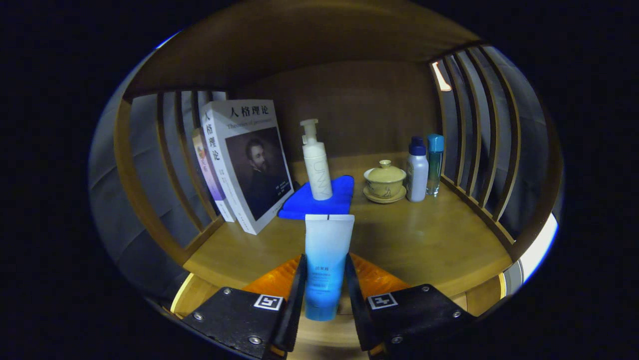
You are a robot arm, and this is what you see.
Relative to the camera, is the surface at x=285, y=134 nearer than the blue tube at x=327, y=260?
Answer:
no
Distance from the blue tube at x=327, y=260 to the countertop at x=424, y=245 in mm? Answer in a sentence.
Answer:
It comes to 156 millimetres.
Camera distance of the countertop at x=424, y=245 in mm? Tell me briefly.
Answer:
Estimated at 184 millimetres.
what depth is the surface at x=389, y=103 at
I need it in mm. Answer in a sentence.
Answer:
It's roughly 316 millimetres from the lens.
So is the surface at x=352, y=252 further from the camera than 270 millimetres, would you say?
Answer:
no
Checking: how far is the surface at x=357, y=238 from my camera right now in mm? Tell me briefly.
Answer:
Looks like 230 millimetres.
Give me the depth of the surface at x=447, y=124. I need it in mm. Answer in a sentence.
Answer:
I'd say 264 millimetres.
